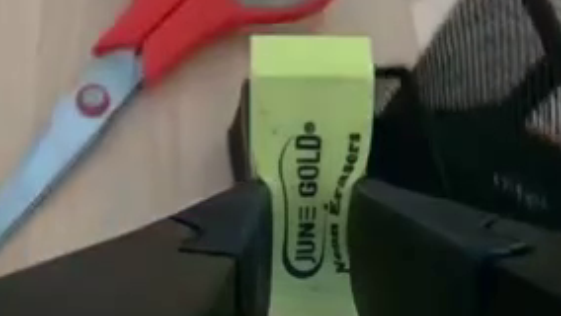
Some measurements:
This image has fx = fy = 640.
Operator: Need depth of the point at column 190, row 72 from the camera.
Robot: Seen from the camera, the point at column 190, row 72 lies at a depth of 223mm.
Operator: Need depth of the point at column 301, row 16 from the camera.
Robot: Seen from the camera, the point at column 301, row 16 lies at a depth of 231mm.
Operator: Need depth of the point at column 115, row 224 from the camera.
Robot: Seen from the camera, the point at column 115, row 224 lies at a depth of 197mm.
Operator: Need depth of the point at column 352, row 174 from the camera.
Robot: Seen from the camera, the point at column 352, row 174 lies at a depth of 105mm.
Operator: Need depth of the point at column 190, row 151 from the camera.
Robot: Seen from the camera, the point at column 190, row 151 lies at a depth of 212mm.
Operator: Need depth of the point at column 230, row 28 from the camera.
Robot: Seen from the camera, the point at column 230, row 28 lies at a depth of 224mm.
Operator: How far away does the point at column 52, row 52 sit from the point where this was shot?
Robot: From the lens, the point at column 52, row 52 is about 216mm away.
